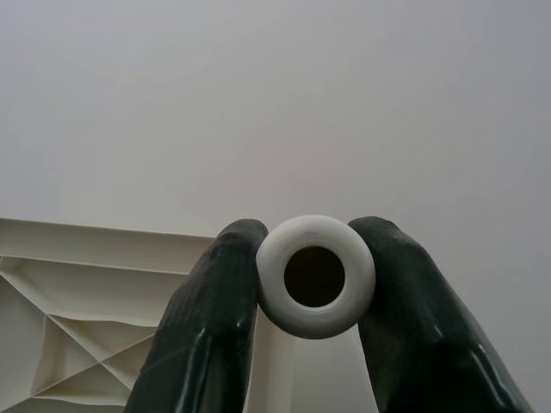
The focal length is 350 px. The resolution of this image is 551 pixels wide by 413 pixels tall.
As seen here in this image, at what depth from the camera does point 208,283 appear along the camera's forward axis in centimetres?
6.5

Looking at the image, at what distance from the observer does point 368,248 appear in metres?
0.078

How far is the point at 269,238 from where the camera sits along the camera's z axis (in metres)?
0.076

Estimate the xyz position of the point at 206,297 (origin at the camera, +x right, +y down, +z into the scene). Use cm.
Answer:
(-1.2, 1.7, 6.3)

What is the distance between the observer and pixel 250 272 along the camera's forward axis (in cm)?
7.0

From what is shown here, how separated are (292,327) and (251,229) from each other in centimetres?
2.3

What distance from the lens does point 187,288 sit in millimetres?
66

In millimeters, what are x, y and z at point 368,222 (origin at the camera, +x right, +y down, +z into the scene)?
(23, 5, 85)

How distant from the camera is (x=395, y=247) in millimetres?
74

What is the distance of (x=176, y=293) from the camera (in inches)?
2.66

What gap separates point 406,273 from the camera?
2.65 inches

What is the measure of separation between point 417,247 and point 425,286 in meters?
0.011

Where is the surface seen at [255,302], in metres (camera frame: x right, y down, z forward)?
(-0.003, 0.019, 0.065)

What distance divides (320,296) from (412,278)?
2.1cm

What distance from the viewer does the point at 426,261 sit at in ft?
0.227
